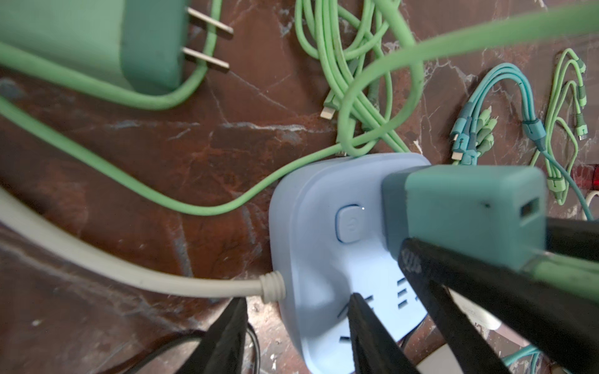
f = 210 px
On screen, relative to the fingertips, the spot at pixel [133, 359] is lower.
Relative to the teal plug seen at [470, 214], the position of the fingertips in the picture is lower.
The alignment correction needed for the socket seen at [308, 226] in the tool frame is 0.2 inches right and 1.4 inches up.
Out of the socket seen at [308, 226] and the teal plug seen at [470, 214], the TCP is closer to the socket.
